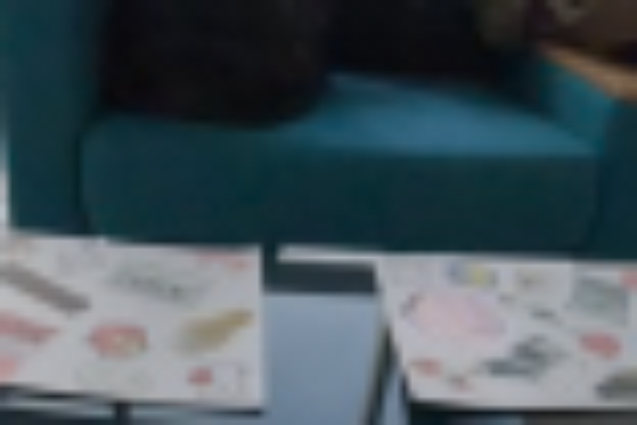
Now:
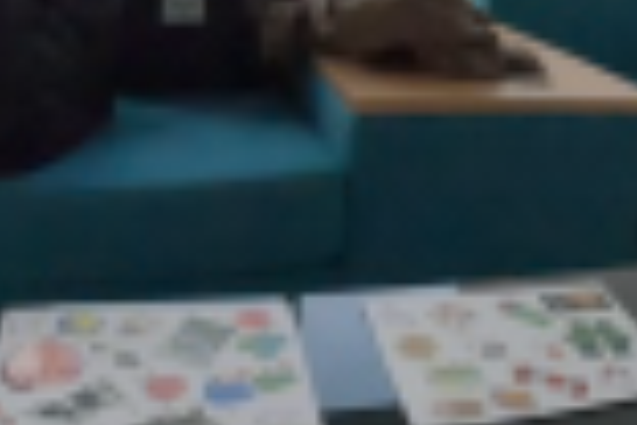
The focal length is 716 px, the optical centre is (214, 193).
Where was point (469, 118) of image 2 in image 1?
out of view
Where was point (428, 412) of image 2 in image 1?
out of view
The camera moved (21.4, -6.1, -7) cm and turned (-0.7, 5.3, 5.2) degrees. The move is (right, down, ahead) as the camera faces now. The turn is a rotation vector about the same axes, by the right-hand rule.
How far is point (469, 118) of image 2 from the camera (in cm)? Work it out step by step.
Same point in image 1: out of view, so can't triangulate
Depth by eye: about 82.4 cm
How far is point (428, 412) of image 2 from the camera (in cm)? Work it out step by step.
Same point in image 1: out of view, so can't triangulate
Depth by eye: about 40.2 cm
